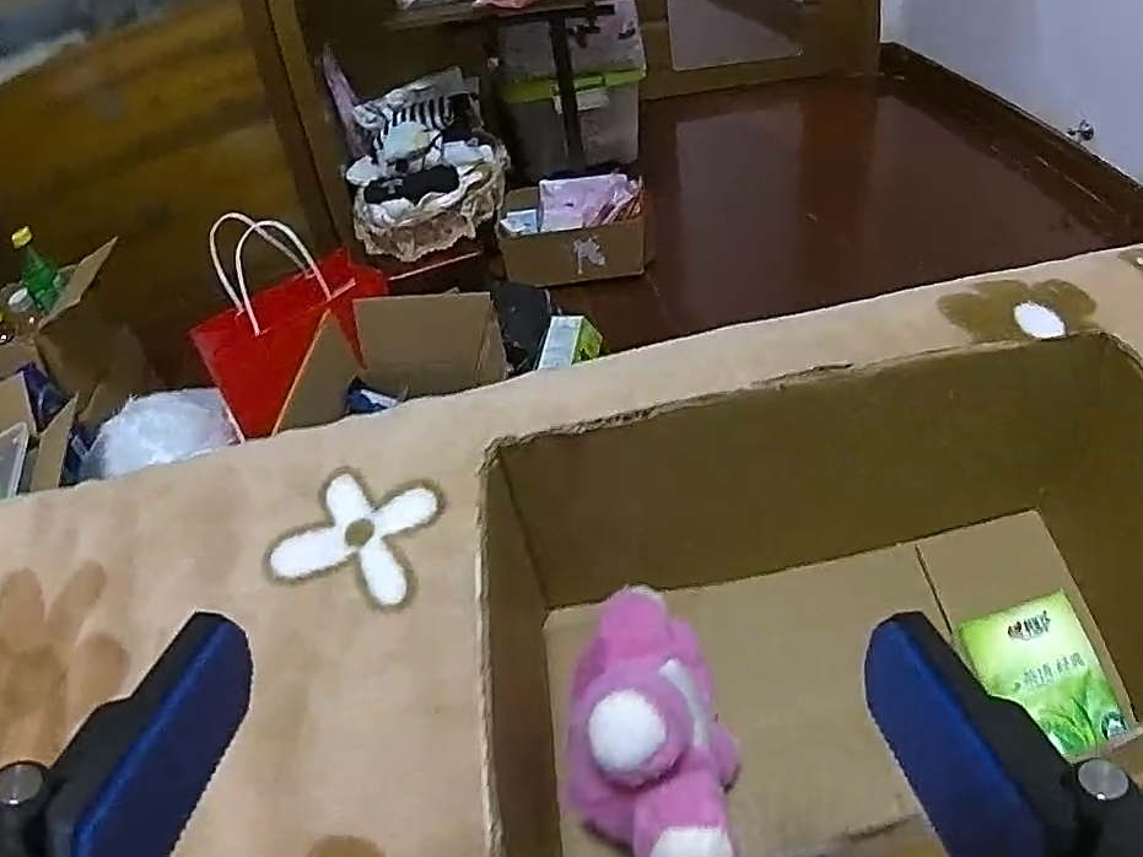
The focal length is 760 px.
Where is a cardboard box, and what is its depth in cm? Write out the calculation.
Pixel: (422, 343)
Edge pixels: (298, 372), (497, 324)
Size in pixels = √((497 − 298)² + (372 − 324)²) = 205 px
Real size ≈ 21.7 cm
Depth = focal length × real size / size in pixels = 760 × 21.7 / 205 = 80.4 cm
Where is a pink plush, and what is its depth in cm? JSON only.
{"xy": [647, 764], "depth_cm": 17.0}
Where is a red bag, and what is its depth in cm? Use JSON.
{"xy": [252, 349], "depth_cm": 78.1}
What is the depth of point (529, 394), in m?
0.427
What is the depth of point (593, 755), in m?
0.173
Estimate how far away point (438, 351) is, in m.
0.836
